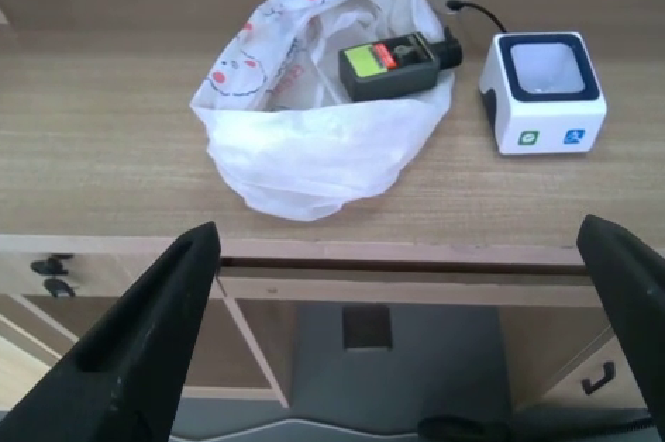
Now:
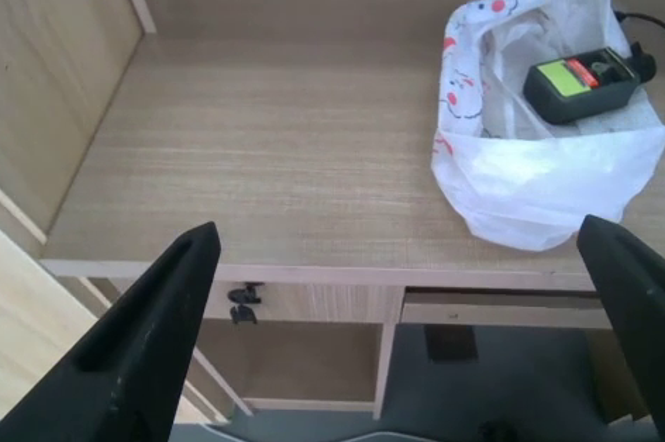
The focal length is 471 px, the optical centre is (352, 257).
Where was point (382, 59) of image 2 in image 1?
[217, 48]
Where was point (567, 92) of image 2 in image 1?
[363, 73]
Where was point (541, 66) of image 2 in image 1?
[348, 50]
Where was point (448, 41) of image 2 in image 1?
[245, 26]
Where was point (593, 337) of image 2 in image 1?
[505, 325]
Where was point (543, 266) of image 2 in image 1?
[309, 235]
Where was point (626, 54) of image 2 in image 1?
[437, 38]
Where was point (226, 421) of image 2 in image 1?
hidden
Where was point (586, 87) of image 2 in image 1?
[383, 69]
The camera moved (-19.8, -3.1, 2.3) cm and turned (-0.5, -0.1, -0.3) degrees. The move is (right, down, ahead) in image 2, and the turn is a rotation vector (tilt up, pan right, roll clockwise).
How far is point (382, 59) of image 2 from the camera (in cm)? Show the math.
In image 1: (217, 48)
Lens distortion: small
Corrected for the turn = (217, 48) rotated by (0.5, 0.1, 0.3) degrees = (218, 42)
Shift in x = 218 - 382 = -164 px
Pixels from centre = 218 - 352 = -134 px
Depth = (focal length * move right - pixels from centre * move ahead) / shift = (471 * (-19.8) - (-134) * 2.3) / (-164) = (-9325.8 - (-308.2)) / (-164) = -9017.6 / (-164) = 55.0 cm
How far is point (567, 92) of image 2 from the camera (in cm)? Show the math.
In image 1: (363, 73)
Lens distortion: small
Corrected for the turn = (363, 73) rotated by (0.5, 0.1, 0.3) degrees = (365, 68)
Shift in x = 365 - 567 = -202 px
Pixels from centre = 365 - 352 = 13 px
Depth = (focal length * move right - pixels from centre * move ahead) / shift = (471 * (-19.8) - 13 * 2.3) / (-202) = (-9325.8 - 29.9) / (-202) = -9355.7 / (-202) = 46.3 cm
